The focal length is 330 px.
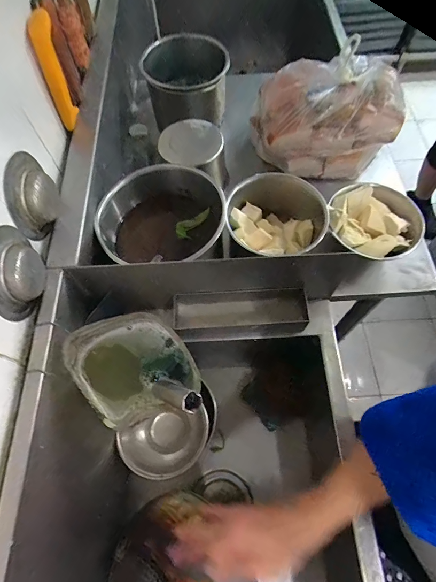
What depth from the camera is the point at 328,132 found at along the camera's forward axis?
566mm

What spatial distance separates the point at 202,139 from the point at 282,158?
160 millimetres

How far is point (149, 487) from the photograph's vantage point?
0.53 metres

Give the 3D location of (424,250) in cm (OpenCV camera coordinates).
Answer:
(36.0, -7.0, 57.3)

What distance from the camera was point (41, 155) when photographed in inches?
18.21

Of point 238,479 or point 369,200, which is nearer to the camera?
point 369,200

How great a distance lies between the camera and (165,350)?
457mm

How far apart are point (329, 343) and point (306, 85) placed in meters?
0.41

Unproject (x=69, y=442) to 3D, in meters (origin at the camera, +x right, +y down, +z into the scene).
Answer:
(-0.234, 0.238, 0.517)

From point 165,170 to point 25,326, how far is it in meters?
0.31

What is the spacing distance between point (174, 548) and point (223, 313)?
31.5cm

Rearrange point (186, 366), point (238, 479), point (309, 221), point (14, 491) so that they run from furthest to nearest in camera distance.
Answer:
point (238, 479), point (309, 221), point (186, 366), point (14, 491)

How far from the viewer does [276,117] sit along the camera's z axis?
1.895ft

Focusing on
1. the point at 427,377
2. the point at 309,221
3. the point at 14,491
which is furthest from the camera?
the point at 427,377

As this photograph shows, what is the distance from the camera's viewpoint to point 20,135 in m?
0.41

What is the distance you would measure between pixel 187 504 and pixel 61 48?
685 mm

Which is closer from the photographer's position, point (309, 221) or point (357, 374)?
point (309, 221)

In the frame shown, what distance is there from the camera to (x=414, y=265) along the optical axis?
572 mm

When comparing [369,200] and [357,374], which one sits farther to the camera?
[357,374]

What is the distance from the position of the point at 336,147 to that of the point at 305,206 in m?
0.16

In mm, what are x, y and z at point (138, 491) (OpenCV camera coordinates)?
(-128, 322, 527)

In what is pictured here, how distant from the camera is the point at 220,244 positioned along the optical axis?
1.841ft

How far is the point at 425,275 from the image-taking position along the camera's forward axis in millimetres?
571
